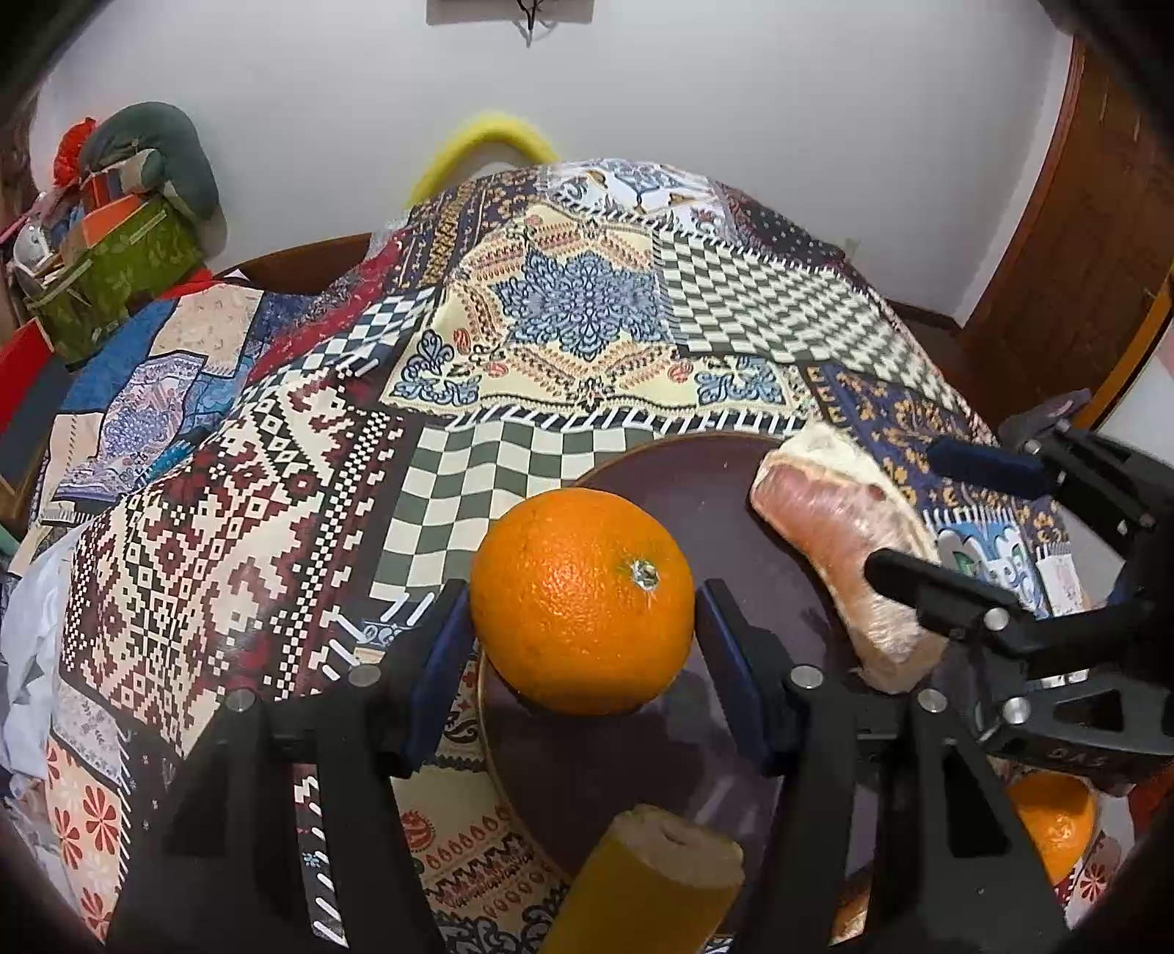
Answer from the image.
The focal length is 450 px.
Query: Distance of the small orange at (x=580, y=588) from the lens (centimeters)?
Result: 10 cm
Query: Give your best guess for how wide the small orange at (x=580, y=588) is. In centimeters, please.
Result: 5 cm
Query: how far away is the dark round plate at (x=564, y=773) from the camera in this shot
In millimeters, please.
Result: 114 mm
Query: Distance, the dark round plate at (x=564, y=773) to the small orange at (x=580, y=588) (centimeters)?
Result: 7 cm
